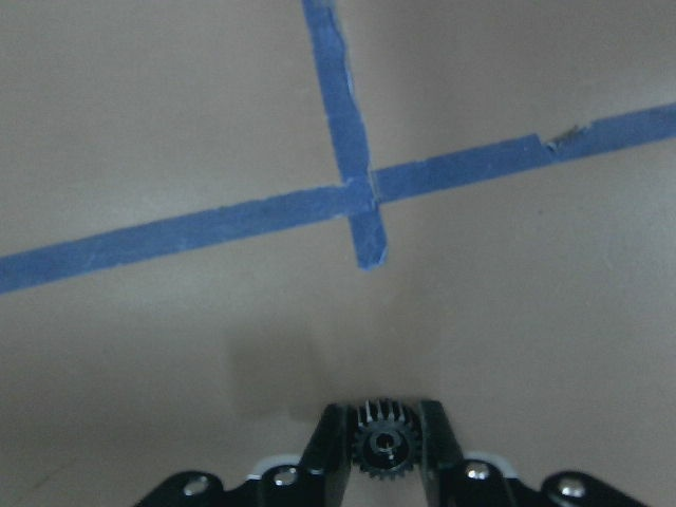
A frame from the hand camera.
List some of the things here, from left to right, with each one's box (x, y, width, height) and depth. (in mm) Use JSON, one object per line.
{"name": "blue tape", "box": [0, 181, 372, 113], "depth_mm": 139}
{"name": "blue tape", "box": [302, 0, 85, 269], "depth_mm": 138}
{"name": "blue tape", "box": [374, 105, 302, 98], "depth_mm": 146}

